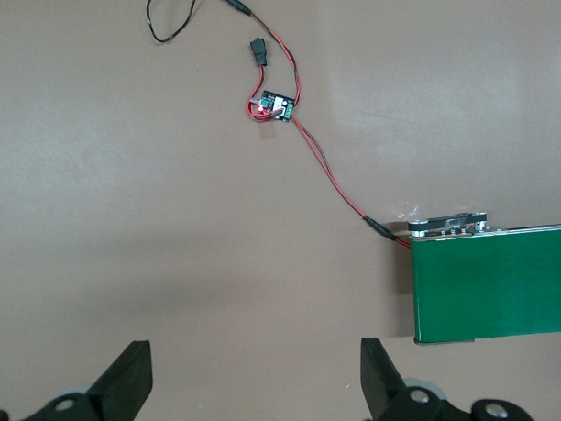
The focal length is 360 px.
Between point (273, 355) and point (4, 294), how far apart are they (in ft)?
1.48

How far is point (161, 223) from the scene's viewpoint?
557mm

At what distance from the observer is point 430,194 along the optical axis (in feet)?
1.80

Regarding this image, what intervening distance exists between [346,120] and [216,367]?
44.6cm

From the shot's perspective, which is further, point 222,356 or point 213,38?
point 222,356

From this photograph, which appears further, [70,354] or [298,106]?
[70,354]

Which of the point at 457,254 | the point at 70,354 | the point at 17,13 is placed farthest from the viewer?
the point at 70,354

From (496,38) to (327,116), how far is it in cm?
27.3

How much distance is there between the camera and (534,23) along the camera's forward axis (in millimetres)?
518

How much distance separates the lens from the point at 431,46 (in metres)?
0.52

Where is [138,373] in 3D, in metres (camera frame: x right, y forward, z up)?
(-0.055, 0.137, -0.064)

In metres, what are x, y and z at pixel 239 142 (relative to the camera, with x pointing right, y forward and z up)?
(-0.062, 0.543, 0.103)

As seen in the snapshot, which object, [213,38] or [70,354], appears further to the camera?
[70,354]

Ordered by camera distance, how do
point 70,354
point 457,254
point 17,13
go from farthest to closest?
1. point 70,354
2. point 17,13
3. point 457,254

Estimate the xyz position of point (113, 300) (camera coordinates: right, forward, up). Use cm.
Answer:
(-27.1, 57.2, -14.6)

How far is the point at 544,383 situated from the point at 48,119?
0.90 metres

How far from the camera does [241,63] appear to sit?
530 mm

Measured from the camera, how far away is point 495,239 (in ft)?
1.59

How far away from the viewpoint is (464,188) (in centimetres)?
54.6

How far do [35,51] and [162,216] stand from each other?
309mm

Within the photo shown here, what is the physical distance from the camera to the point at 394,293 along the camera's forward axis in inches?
22.25

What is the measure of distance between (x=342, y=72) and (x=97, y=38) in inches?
14.54

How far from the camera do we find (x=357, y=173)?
1.791 feet
